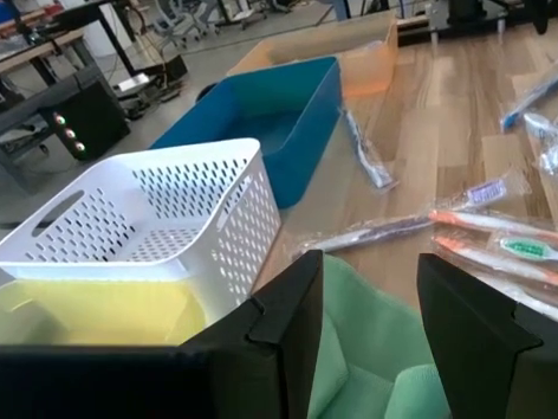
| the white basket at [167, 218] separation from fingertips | 364 millimeters |
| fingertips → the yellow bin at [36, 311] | 314 millimeters |
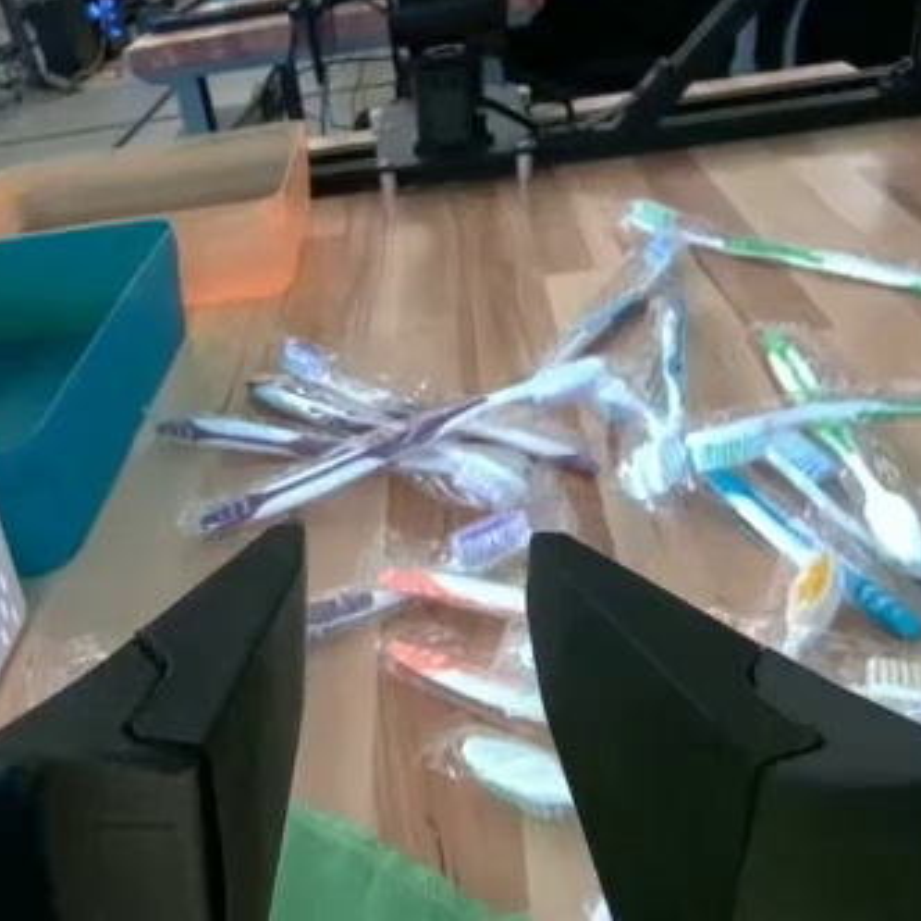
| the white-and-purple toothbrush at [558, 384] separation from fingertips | 312 millimeters |
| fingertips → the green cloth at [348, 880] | 174 millimeters |
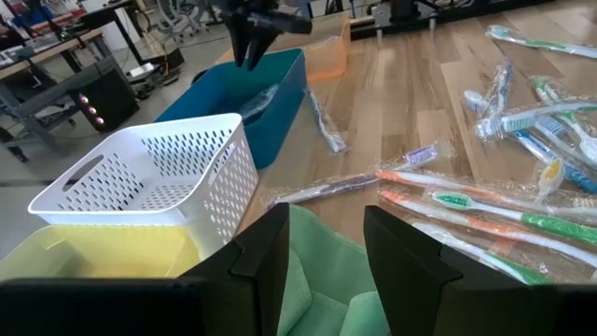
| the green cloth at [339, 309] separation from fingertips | 138 millimeters |
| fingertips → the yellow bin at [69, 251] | 312 millimeters |
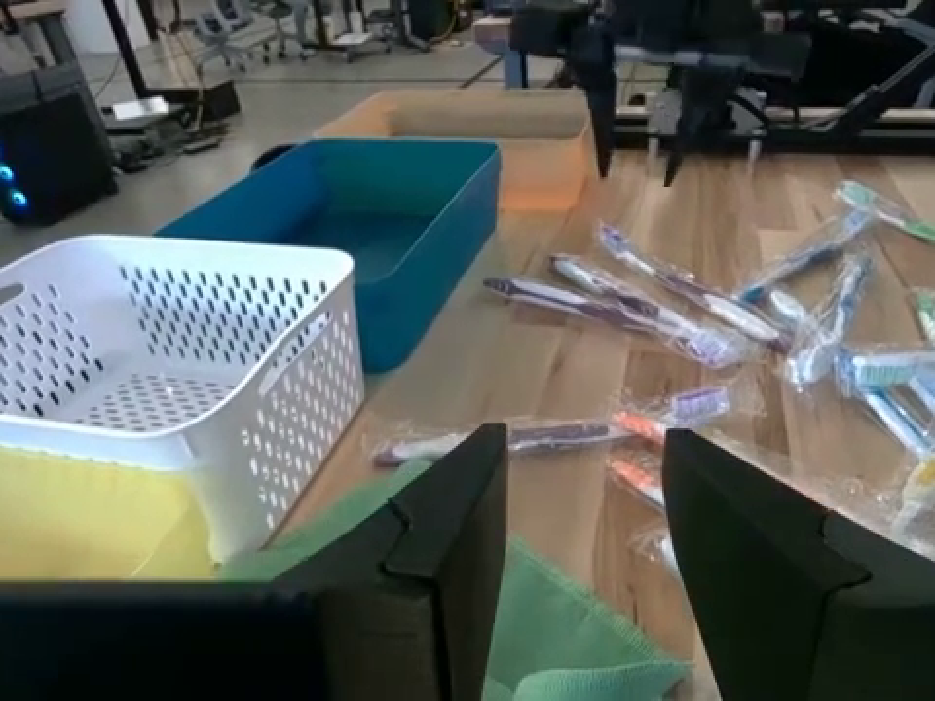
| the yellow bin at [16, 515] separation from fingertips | 275 millimeters |
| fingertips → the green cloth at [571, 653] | 156 millimeters |
